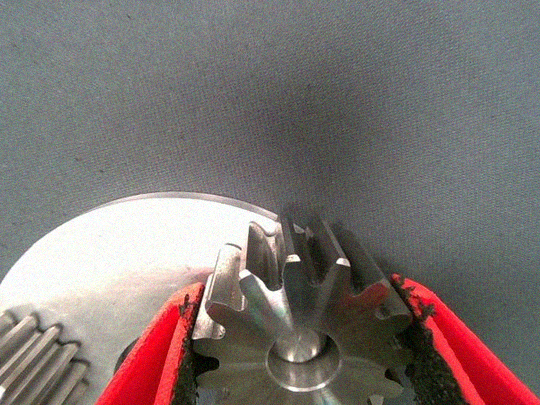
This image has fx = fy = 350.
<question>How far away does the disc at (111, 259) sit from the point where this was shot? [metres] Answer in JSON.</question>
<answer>{"estimate_m": 0.101}</answer>
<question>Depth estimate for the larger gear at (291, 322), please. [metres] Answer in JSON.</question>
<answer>{"estimate_m": 0.073}</answer>
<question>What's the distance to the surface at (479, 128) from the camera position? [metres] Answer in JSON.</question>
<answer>{"estimate_m": 0.099}</answer>
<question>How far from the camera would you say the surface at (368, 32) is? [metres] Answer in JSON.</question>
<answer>{"estimate_m": 0.091}</answer>
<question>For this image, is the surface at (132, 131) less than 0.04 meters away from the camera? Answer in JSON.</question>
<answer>{"estimate": false}</answer>
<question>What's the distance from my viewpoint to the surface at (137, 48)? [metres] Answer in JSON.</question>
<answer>{"estimate_m": 0.091}</answer>
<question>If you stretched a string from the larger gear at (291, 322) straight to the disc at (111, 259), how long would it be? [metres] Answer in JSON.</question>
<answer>{"estimate_m": 0.059}</answer>
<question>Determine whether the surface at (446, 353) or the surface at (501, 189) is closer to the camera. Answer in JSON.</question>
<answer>{"estimate": "surface at (446, 353)"}</answer>
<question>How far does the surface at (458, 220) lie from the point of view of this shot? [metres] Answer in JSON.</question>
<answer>{"estimate_m": 0.107}</answer>
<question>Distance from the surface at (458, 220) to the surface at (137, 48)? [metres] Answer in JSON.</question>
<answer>{"estimate_m": 0.107}</answer>
